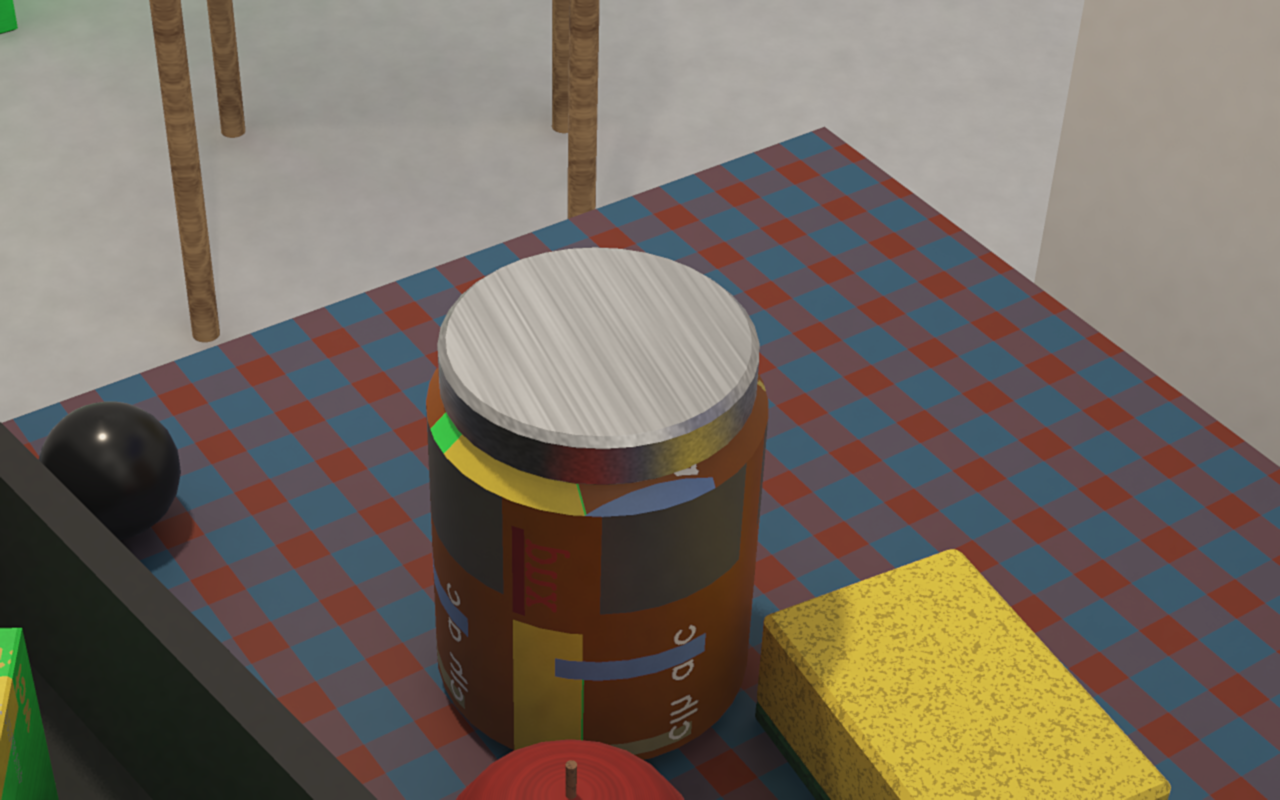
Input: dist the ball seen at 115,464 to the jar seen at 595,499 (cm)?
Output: 16.7cm
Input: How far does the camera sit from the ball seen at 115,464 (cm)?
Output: 60.6cm
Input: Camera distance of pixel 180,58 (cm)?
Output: 200.2cm
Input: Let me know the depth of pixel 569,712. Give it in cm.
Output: 55.0cm
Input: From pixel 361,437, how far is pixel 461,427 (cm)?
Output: 15.9cm
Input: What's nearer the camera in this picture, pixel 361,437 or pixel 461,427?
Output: pixel 461,427
